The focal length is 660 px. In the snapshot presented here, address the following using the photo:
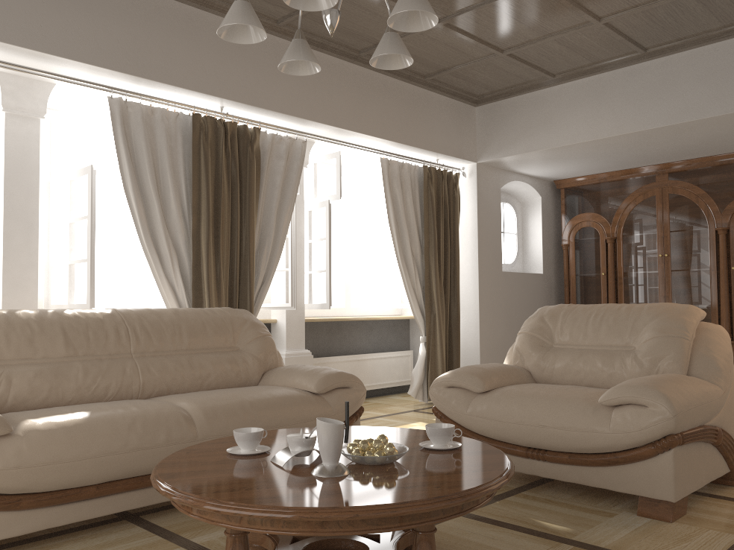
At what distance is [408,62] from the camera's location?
8.28 ft

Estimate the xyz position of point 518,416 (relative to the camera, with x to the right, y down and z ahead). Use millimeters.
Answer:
(725, 675, 3153)

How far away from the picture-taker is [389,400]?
20.7ft

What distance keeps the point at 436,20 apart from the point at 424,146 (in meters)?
3.81

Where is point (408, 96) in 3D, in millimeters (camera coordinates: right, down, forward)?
(363, -1565, 5802)

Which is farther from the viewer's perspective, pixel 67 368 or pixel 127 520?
pixel 67 368

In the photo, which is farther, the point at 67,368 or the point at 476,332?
the point at 476,332

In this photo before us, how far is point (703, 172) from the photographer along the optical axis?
636 cm

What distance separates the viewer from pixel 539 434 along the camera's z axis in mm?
3069

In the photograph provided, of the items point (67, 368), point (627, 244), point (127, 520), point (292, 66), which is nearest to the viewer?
point (292, 66)

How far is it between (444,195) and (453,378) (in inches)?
123

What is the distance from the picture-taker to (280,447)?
2.35 meters

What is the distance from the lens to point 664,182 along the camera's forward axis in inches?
260

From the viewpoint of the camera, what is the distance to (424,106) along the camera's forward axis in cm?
595

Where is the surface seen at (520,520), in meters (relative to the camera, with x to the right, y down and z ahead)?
(0.63, 1.02, 2.73)

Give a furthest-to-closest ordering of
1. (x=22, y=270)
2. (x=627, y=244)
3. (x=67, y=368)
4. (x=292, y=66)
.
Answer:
(x=627, y=244)
(x=22, y=270)
(x=67, y=368)
(x=292, y=66)

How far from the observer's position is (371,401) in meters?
6.28

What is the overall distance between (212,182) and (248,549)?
9.94 ft

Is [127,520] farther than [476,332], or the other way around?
[476,332]

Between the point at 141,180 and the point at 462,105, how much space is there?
11.0 feet

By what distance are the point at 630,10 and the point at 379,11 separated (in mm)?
1708

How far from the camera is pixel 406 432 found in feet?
8.55

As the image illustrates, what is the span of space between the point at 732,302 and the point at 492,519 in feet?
14.8
